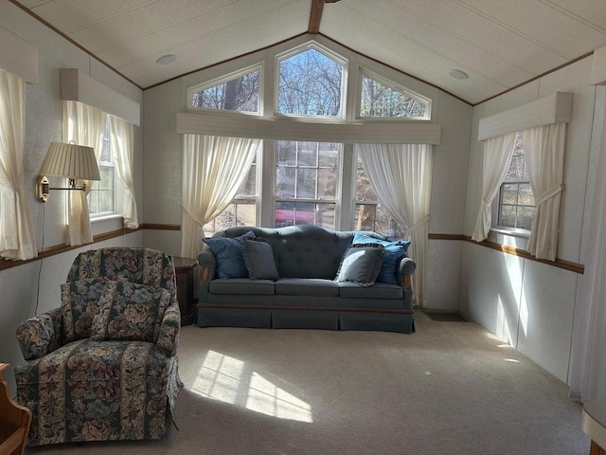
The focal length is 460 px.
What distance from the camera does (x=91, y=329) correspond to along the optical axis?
9.14 ft

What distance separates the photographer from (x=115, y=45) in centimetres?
374

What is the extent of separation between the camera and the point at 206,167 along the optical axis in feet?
17.1

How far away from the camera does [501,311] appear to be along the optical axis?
4492mm

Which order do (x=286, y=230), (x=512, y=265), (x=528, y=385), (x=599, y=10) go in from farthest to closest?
(x=286, y=230) → (x=512, y=265) → (x=528, y=385) → (x=599, y=10)

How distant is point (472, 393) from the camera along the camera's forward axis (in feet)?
10.7

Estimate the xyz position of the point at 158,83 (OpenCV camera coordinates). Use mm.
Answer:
(-1623, -1612, 5137)

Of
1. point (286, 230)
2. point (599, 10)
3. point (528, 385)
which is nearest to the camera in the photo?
point (599, 10)

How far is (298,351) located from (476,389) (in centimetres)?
145

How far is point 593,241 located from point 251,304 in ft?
9.63

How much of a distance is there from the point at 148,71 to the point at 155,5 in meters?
1.42

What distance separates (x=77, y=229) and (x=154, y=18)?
1.72 metres

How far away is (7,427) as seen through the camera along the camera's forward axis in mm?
2117

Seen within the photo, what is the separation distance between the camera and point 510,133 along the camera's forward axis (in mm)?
4305

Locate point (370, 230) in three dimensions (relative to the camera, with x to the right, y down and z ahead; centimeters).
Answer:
(82, 4, 555)

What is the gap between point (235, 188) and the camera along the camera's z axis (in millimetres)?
5246

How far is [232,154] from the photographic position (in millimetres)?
5230

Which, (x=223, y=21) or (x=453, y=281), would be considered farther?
(x=453, y=281)

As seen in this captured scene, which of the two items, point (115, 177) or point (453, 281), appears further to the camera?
point (453, 281)

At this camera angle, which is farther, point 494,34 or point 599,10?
point 494,34

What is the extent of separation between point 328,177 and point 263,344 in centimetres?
226

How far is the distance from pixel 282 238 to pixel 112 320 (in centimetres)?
258

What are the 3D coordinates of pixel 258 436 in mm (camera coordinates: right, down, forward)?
(-252, 1196, 2619)
